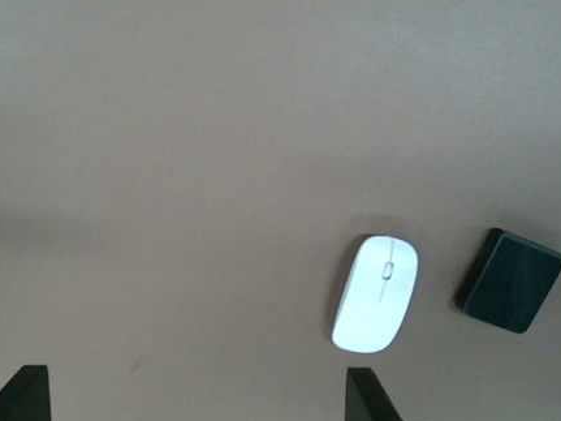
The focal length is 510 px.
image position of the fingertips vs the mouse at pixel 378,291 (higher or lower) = lower
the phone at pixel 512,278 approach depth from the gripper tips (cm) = 28.9
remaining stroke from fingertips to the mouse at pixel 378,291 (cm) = 27.0
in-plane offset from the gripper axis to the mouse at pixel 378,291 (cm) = right 13.9, down 3.7
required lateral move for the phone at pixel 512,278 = right
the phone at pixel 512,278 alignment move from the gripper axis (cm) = right 26.6, down 3.1
